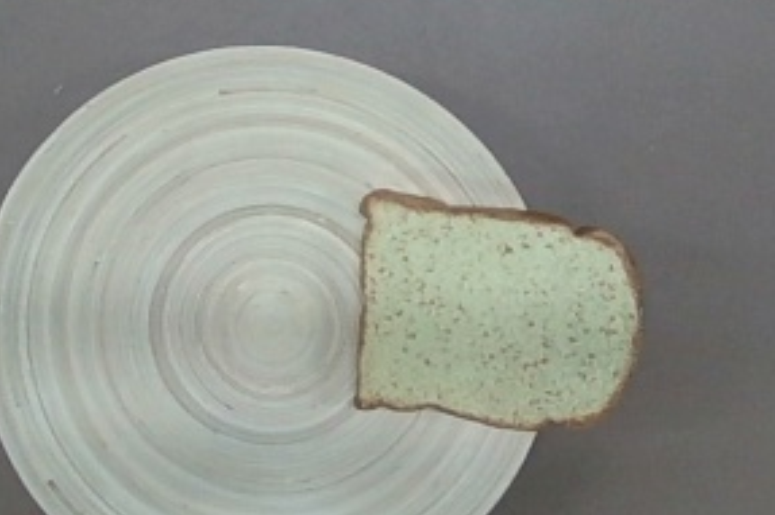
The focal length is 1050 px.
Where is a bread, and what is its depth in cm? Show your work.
Location: (500, 319)
Edges: (364, 298), (639, 335)
Apparent span = sqrt((639 - 364)^2 + (335 - 298)^2) = 277 px
Actual span: about 13.9 cm
Distance from the camera = focal length * actual span / apparent span = 1050 * 13.9 / 277 = 52.7 cm
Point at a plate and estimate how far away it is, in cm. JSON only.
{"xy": [168, 273], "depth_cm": 56.2}
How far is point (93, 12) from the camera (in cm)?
55.6
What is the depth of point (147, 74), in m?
0.521
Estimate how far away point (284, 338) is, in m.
0.569
